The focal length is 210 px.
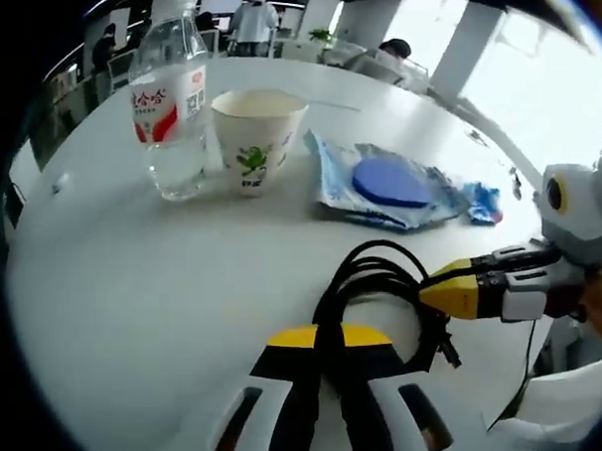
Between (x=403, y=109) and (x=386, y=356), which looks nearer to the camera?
(x=386, y=356)

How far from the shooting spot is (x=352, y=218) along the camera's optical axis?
0.634 feet

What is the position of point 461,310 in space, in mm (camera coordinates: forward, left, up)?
(102, -106, -56)

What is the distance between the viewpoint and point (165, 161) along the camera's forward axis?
0.134 metres

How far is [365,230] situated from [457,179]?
0.741ft

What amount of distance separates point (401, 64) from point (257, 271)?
5.884ft

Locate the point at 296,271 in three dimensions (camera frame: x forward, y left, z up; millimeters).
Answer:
(152, 3, -34)

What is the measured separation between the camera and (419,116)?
539 millimetres

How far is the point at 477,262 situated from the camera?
120mm

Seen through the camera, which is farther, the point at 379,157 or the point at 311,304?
the point at 379,157

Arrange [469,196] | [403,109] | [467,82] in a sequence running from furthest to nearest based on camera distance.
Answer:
1. [467,82]
2. [403,109]
3. [469,196]

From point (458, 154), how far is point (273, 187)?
1.707 ft

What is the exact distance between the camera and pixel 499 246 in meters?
0.228

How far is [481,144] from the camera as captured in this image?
687mm

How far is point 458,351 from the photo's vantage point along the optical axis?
0.124m

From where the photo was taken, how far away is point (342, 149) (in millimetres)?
240

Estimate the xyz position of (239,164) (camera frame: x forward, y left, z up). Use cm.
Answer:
(15.4, 4.8, 4.7)

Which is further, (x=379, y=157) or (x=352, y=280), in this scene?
(x=379, y=157)

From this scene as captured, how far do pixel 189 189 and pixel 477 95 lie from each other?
2.902 m

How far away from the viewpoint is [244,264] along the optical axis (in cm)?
14.8

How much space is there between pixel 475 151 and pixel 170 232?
0.878 m

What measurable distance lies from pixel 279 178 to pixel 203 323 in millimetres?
151

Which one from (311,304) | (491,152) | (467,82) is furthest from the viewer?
(467,82)
